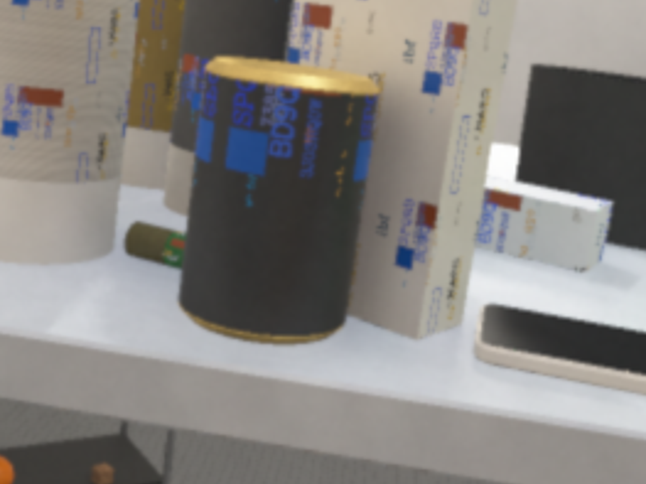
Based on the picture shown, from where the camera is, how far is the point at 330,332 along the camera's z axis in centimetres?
41.4

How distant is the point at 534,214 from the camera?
24.11 inches

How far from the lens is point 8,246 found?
18.10 inches

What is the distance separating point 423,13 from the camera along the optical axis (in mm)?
413

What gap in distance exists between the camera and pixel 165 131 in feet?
2.17

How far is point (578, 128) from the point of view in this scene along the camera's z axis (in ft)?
2.31

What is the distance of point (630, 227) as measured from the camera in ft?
2.28
